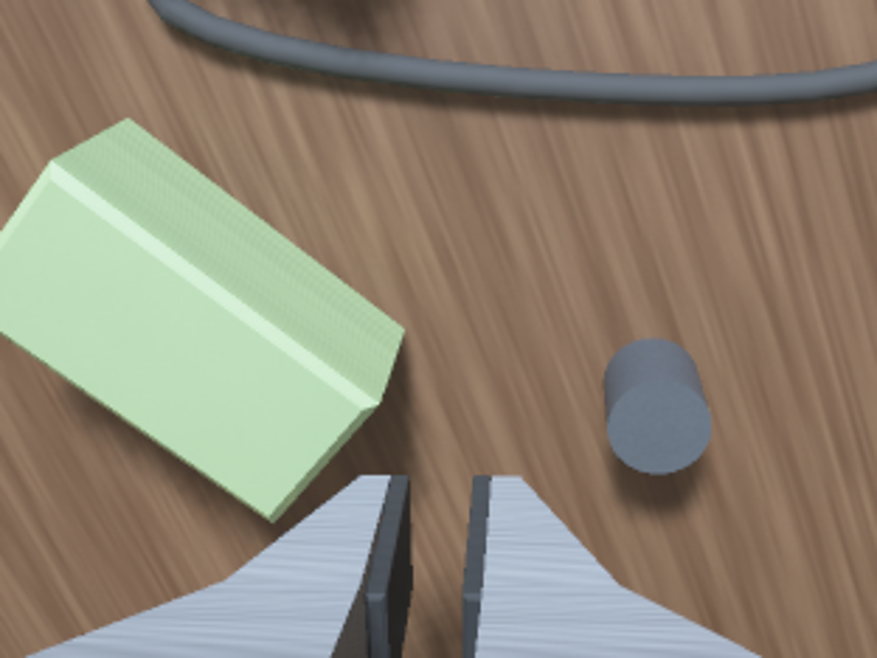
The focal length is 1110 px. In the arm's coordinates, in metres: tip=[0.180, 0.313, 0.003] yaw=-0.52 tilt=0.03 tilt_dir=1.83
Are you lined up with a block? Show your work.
Block: pixel (186, 316)
Spot straight below the gripper: (467, 389)
Offset right in the image ≈ -0.033 m
Offset up in the image ≈ 0.023 m
Image right, in the arm's axes = (cos(yaw), sin(yaw)) = (cos(-0.52), sin(-0.52)) = (0.868, -0.497)
Image up, in the arm's axes = (-sin(yaw), cos(yaw)) = (0.497, 0.868)
Move = offset right × image right + offset up × image up = -0.033 × (0.868, -0.497) + 0.023 × (0.497, 0.868) = (-0.017, 0.036) m
New position = tip + move = (0.180, 0.313) + (-0.017, 0.036) = (0.163, 0.349) m
Distance to move = √((-0.017)² + 0.036²) = 0.040 m
Lined up (within 0.02 m)? 0.040 ≥ 0.02, so no
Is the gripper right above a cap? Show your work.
Cap: pixel (656, 406)
Spot straight below the gripper: (467, 389)
Offset right in the image ≈ 0.028 m
Offset up in the image ≈ 0.005 m
Image right, in the arm's axes = (cos(yaw), sin(yaw)) = (cos(-0.52), sin(-0.52)) = (0.868, -0.497)
Image up, in the arm's axes = (-sin(yaw), cos(yaw)) = (0.497, 0.868)
Move = offset right × image right + offset up × image up = 0.028 × (0.868, -0.497) + 0.005 × (0.497, 0.868) = (0.027, -0.010) m
New position = tip + move = (0.180, 0.313) + (0.027, -0.010) = (0.207, 0.303) m
Distance to move = √(0.027² + (-0.010)²) = 0.029 m
Lined up (within 0.02 m)? 0.029 ≥ 0.02, so no
